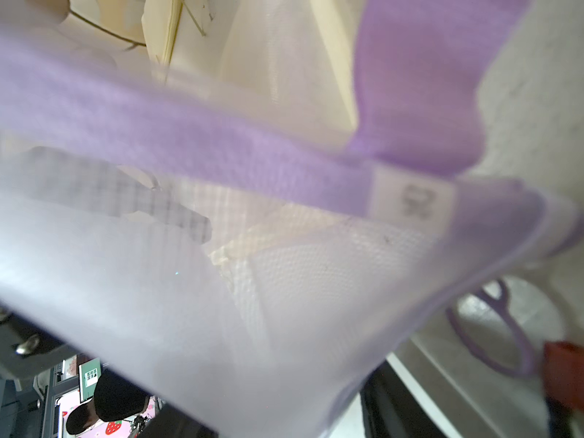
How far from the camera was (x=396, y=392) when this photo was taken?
0.070 meters

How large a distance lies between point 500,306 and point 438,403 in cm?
4.2

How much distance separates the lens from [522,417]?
0.228 ft

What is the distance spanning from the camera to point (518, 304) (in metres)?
0.066

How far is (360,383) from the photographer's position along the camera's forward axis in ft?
0.265

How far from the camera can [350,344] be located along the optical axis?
74mm

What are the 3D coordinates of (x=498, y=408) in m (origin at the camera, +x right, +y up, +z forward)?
(0.060, -0.051, 0.074)

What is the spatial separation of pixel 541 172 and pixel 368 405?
0.073 m

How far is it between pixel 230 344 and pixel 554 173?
0.277 feet

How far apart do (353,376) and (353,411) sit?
0.063 m

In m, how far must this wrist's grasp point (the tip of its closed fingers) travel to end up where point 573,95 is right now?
0.103

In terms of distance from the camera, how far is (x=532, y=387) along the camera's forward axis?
6.7 cm

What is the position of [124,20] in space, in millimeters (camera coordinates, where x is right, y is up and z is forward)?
(-340, 374, 479)

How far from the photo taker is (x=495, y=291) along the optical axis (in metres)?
0.068

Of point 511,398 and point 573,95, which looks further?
point 511,398

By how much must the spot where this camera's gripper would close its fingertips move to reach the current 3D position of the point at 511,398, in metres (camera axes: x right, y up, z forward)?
(0.063, 0.002, -0.025)

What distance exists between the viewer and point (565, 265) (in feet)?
0.190

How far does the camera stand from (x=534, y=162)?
0.056 m

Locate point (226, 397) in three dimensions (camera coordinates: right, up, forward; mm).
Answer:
(-17, -44, 65)
